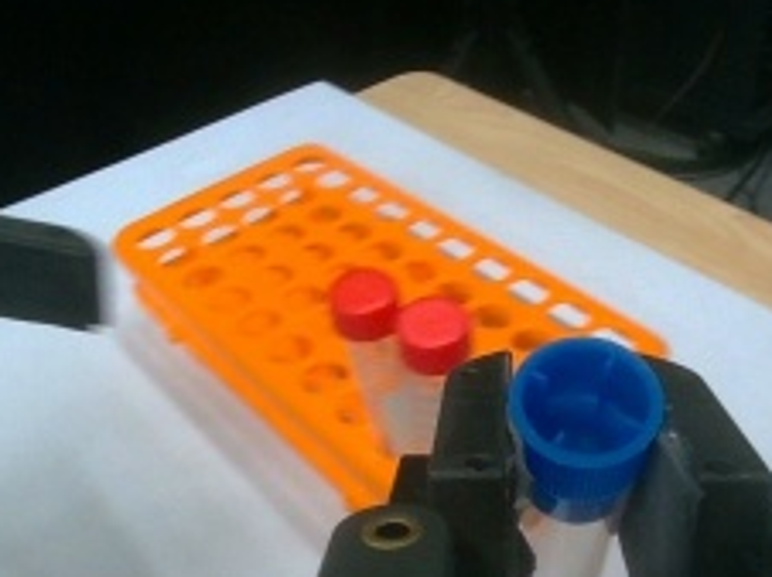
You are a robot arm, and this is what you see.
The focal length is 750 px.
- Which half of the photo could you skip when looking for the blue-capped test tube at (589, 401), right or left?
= left
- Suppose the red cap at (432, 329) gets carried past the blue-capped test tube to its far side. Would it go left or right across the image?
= right
